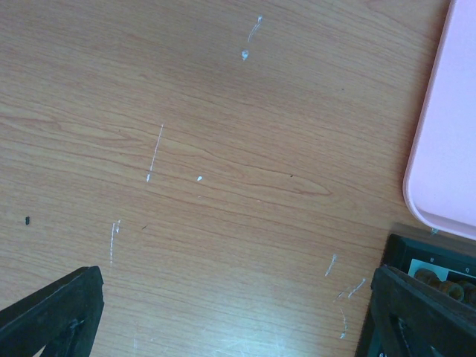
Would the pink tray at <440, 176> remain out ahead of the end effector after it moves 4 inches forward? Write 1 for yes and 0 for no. 1
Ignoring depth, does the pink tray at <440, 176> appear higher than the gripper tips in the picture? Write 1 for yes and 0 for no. 1
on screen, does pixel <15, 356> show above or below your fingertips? below
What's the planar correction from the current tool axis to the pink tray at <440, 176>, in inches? 6.8 inches to the right, 1.1 inches down
